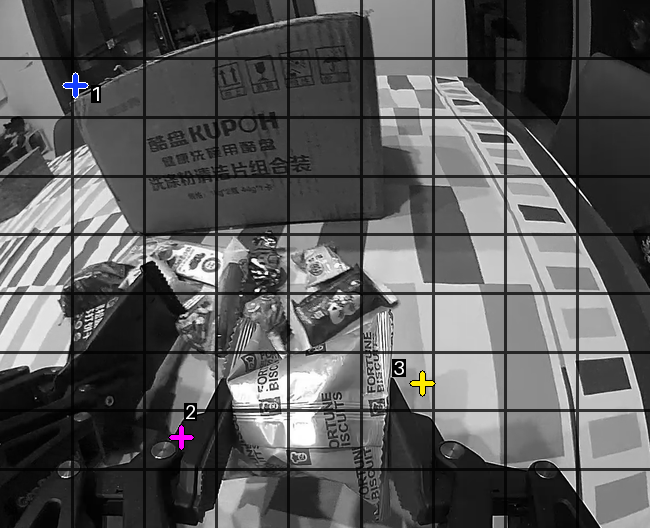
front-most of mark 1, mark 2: mark 2
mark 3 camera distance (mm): 158
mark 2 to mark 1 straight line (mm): 2298
